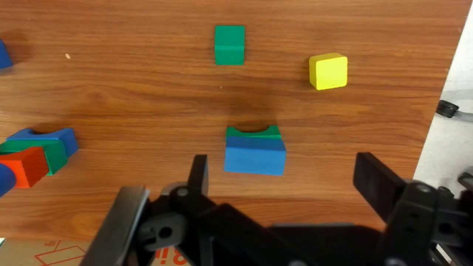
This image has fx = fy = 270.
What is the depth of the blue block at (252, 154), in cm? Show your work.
True size ≈ 6.0 cm
Opposite edges: (225, 153), (285, 157)
Apparent size = √((285 − 225)² + (157 − 153)²) = 60 px
Distance from the camera = focal length × true size / apparent size = 270 × 6.0 / 60 = 27.0 cm
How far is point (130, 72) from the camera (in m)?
0.300
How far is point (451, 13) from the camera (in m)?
0.267
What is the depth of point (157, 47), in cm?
28.9
